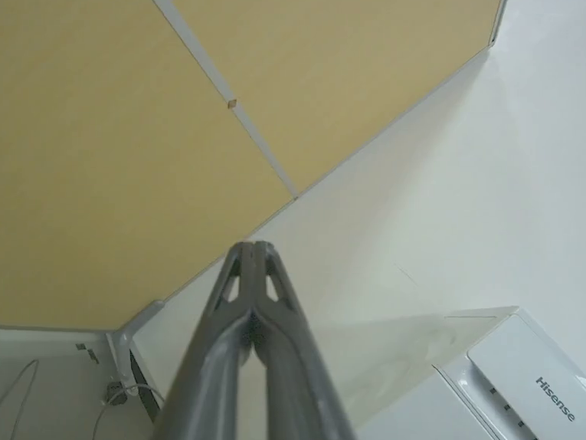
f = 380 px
For pixel (91, 423) and pixel (116, 127), whose distance to the camera is larger? Use a full sentence.
Checking pixel (91, 423) against pixel (116, 127), the farther from the camera turns out to be pixel (91, 423).
What's the camera depth reading for pixel (508, 356)? Use a full sentence.
Pixel (508, 356) appears at a camera distance of 47.4 centimetres.
How far does the camera sit from pixel (108, 386)? Use a full sentence.
From the viewpoint of this photo, pixel (108, 386) is 99.0 centimetres away.
Find the distance between pixel (391, 430) and the camera. Use a full sentence.
Along the camera's viewing axis, pixel (391, 430) is 47.3 centimetres out.
Report the depth value at pixel (145, 304). Use a full sentence.
The depth of pixel (145, 304) is 105.0 centimetres.
what is distance of pixel (57, 110) to the camera
Use a full sentence.
Pixel (57, 110) sits 47.0 centimetres from the camera.
